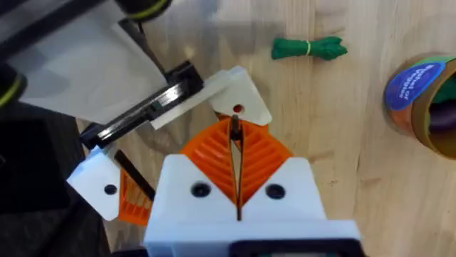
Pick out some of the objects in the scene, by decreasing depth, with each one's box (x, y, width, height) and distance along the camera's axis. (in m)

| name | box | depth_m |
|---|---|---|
| green cloth bundle | [271, 36, 77, 25] | 0.361 |
| cardboard cylinder container | [383, 56, 73, 103] | 0.333 |

